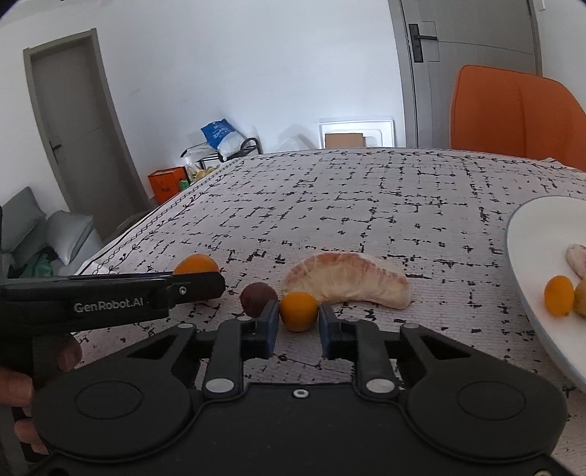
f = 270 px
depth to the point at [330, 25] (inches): 47.0
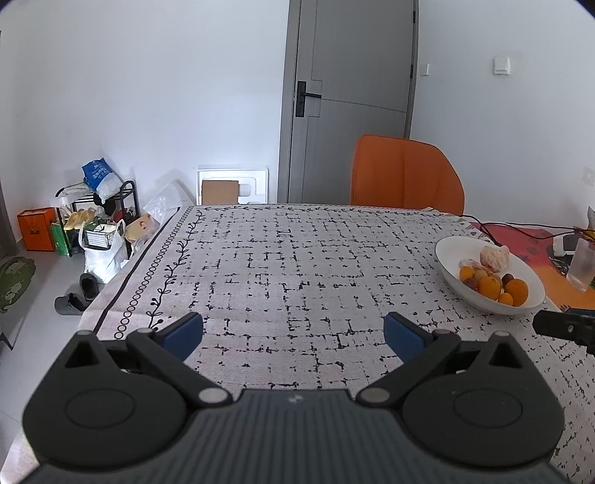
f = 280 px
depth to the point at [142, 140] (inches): 59.5
